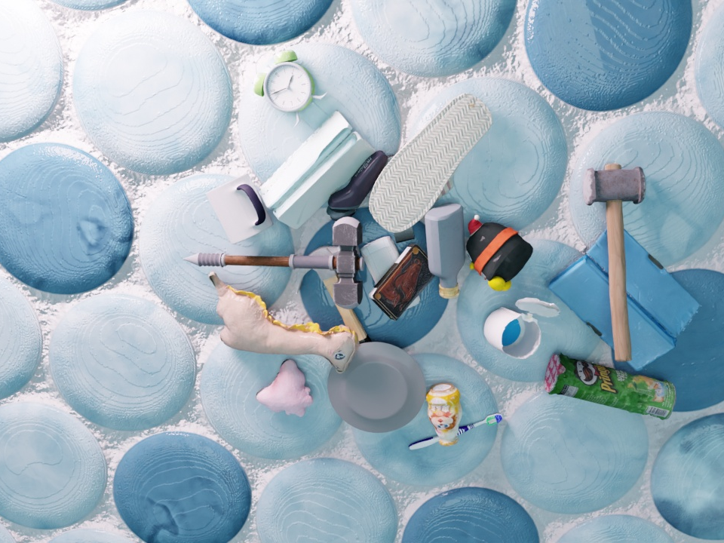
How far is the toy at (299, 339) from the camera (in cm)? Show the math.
Edges: (216, 305), (351, 360)
True size ~ 25.5 cm
Size in the image = sqrt((351 - 216)**2 + (360 - 305)**2) = 146 px
Focal length ~ 690 px
Depth = focal length * true size / size in the image = 690 * 25.5 / 146 = 120.5 cm
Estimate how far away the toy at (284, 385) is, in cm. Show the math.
Edges: (294, 361), (259, 402)
True size ~ 10.0 cm
Size in the image = sqrt((294 - 259)**2 + (402 - 361)**2) = 54 px
Depth = focal length * true size / size in the image = 690 * 10.0 / 54 = 127.8 cm
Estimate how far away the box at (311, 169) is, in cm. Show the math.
Edges: (358, 132), (274, 216)
True size ~ 20.1 cm
Size in the image = sqrt((358 - 274)**2 + (216 - 132)**2) = 119 px
Depth = focal length * true size / size in the image = 690 * 20.1 / 119 = 116.5 cm
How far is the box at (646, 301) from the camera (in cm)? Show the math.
Edges: (580, 257), (674, 347)
True size ~ 22.6 cm
Size in the image = sqrt((674 - 580)**2 + (347 - 257)**2) = 130 px
Depth = focal length * true size / size in the image = 690 * 22.6 / 130 = 120.0 cm
